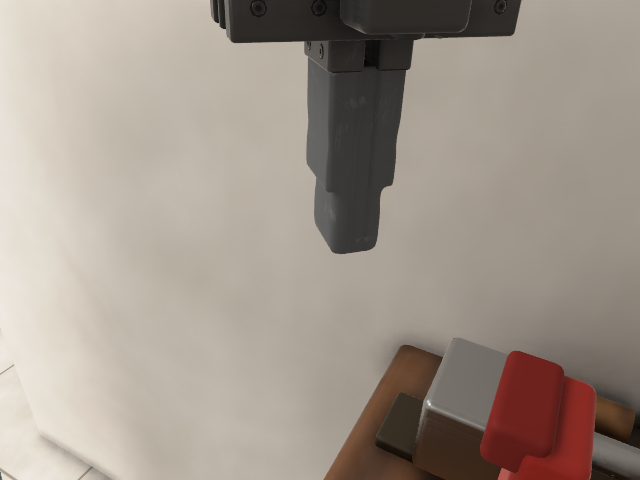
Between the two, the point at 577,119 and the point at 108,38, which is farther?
the point at 108,38

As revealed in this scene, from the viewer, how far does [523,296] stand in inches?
20.61

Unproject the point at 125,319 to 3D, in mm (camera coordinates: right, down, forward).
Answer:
(-351, 144, 915)

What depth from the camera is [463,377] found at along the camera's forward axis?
0.447 metres

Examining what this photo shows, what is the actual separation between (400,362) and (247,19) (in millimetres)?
514

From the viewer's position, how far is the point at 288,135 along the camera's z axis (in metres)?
0.571

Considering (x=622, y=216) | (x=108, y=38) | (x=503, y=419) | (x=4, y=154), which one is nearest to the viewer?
(x=503, y=419)

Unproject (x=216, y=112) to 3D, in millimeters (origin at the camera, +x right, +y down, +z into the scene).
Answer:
(-124, -152, 605)

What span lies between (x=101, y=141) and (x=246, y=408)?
48.5cm

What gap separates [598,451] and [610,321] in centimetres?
13.5

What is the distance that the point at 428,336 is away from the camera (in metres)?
0.605

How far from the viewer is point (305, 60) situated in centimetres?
52.1

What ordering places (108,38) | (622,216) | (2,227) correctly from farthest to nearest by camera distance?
1. (2,227)
2. (108,38)
3. (622,216)

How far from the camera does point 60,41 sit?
0.676 m

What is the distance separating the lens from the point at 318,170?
0.196 metres

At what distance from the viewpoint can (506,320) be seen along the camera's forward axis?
545 mm

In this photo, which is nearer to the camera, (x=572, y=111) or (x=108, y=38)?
(x=572, y=111)

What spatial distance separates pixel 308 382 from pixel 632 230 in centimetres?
47.5

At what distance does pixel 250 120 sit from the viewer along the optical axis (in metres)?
0.587

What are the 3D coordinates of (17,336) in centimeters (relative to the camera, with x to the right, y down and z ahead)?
(-70.1, 22.4, 117.4)

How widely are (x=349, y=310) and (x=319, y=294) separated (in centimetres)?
4.5

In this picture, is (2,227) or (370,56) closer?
(370,56)

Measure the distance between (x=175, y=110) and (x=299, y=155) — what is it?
0.180 m
